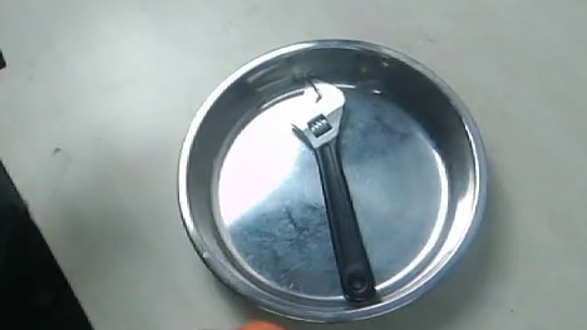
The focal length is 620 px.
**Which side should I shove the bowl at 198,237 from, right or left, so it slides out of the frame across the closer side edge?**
right

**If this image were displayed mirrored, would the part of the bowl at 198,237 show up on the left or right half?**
right

